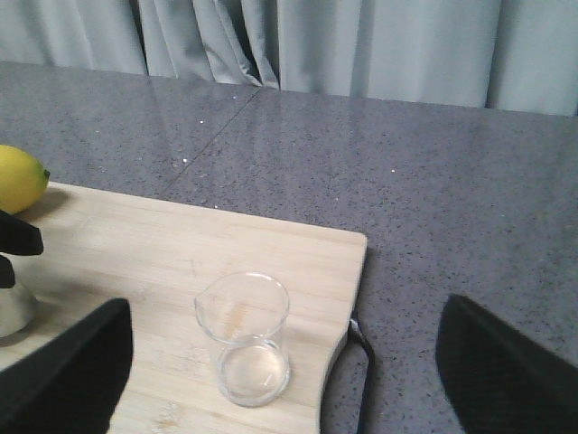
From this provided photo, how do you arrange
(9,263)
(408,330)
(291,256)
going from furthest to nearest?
1. (291,256)
2. (408,330)
3. (9,263)

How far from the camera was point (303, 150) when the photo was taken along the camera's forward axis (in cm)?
52.0

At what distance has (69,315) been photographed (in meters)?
0.30

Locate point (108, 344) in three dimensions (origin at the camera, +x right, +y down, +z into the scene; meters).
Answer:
(-0.040, 0.030, 0.096)

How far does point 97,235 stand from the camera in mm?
371

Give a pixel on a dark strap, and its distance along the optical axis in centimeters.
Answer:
(368, 369), 27.1 centimeters

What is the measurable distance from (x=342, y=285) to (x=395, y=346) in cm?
5.4

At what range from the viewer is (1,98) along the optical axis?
66.0cm

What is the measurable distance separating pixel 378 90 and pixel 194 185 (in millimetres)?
328

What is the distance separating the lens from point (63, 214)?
15.51 inches

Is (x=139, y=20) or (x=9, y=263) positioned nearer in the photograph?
(x=9, y=263)

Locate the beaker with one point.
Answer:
(245, 339)

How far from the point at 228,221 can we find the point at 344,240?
0.334 feet

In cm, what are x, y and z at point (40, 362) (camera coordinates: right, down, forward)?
(-4.6, 2.8, 8.1)

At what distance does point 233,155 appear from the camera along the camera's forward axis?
511 mm

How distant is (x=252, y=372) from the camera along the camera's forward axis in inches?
10.38

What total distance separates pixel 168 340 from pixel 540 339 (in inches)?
9.73

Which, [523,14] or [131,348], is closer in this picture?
[131,348]

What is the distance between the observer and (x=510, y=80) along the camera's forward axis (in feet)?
1.91
